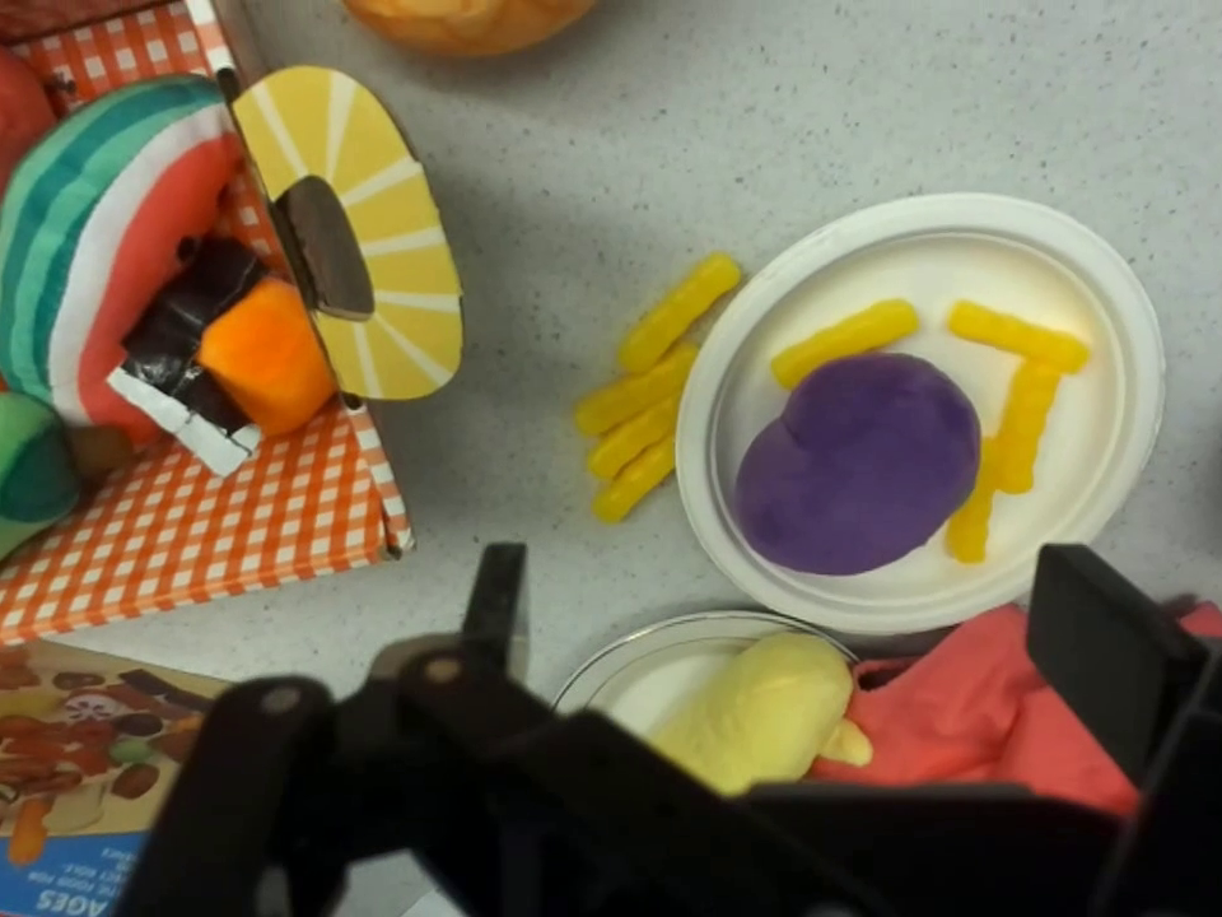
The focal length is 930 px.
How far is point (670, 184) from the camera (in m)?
0.32
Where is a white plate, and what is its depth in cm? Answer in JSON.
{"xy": [936, 250], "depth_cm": 32.6}
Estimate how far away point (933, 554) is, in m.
0.38
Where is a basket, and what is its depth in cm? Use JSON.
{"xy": [183, 539], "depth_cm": 28.7}
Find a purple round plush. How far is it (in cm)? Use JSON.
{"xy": [857, 475], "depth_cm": 29.0}
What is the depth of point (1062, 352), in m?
0.34
